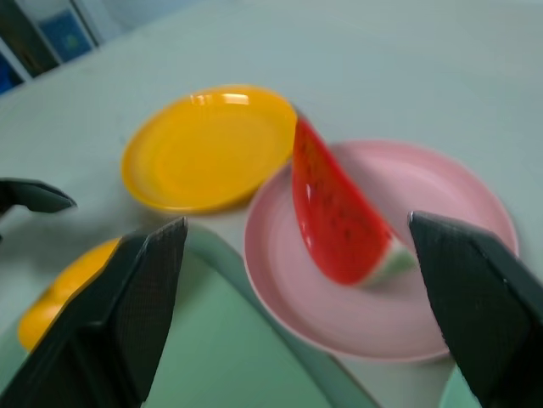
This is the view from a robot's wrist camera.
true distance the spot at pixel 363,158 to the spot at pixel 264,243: 4.9 inches
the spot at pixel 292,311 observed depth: 9.2 inches
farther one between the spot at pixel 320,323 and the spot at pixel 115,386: The spot at pixel 320,323
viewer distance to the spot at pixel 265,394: 8.2 inches
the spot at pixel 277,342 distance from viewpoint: 9.0 inches
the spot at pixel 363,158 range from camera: 12.3 inches
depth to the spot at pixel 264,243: 10.7 inches
